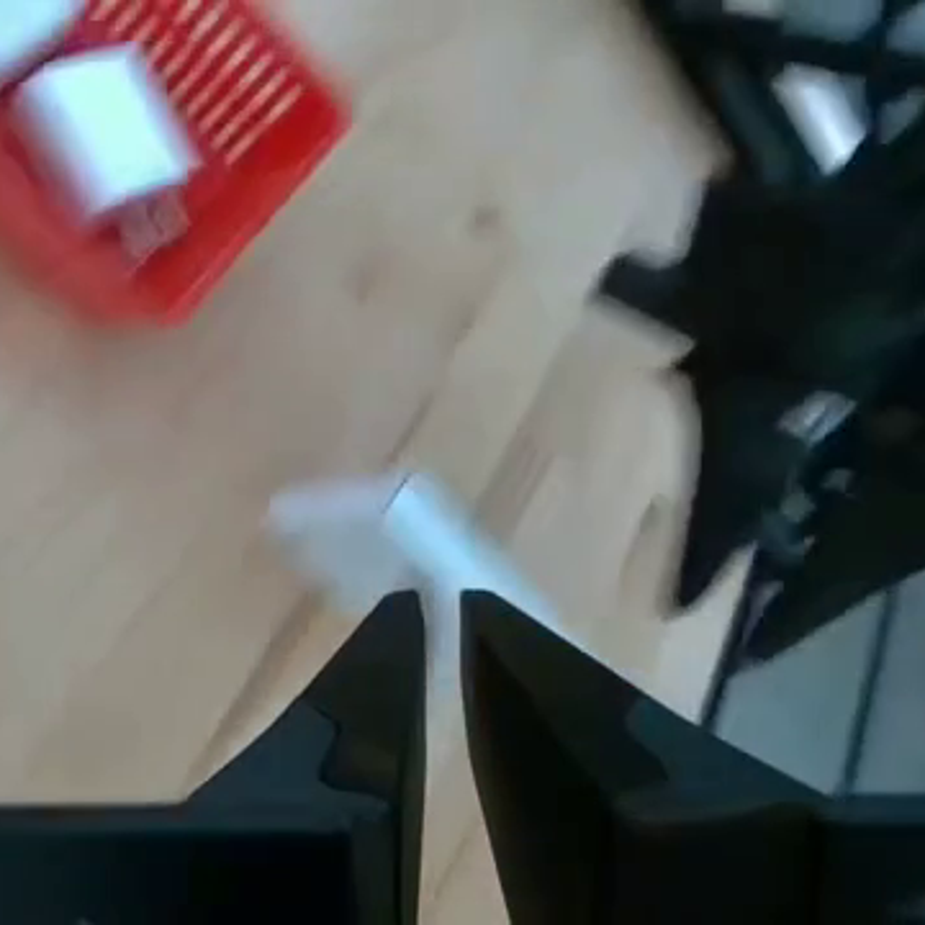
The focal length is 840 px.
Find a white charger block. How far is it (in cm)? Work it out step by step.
Pixel: (98, 111)
Opposite edges: (67, 56), (142, 200)
Apparent span = √((142 - 67)² + (200 - 56)²) = 162 px
Physical span ≈ 4.9 cm
Depth = focal length × physical span / apparent span = 840 × 4.9 / 162 = 25.4 cm
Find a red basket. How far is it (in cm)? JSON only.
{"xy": [263, 116], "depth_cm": 28.6}
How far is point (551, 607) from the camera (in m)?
0.384
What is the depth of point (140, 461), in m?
0.279
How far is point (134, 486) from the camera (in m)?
0.277
